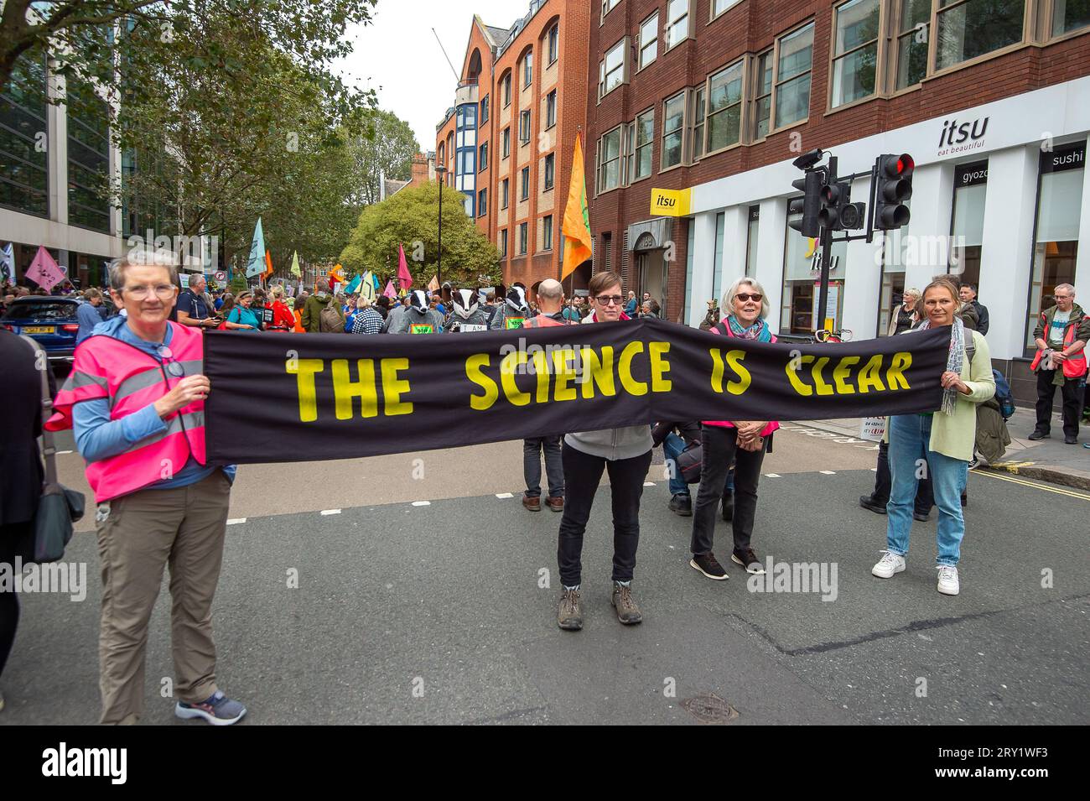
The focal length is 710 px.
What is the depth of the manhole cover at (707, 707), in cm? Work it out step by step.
Opposite edges: (684, 709), (734, 708)
Real size: about 21.9 cm
Size in the image = sqrt((734 - 684)^2 + (709 - 708)^2) = 50 px
Distance from the camera = focal length * real size / size in the image = 710 * 21.9 / 50 = 311.0 cm
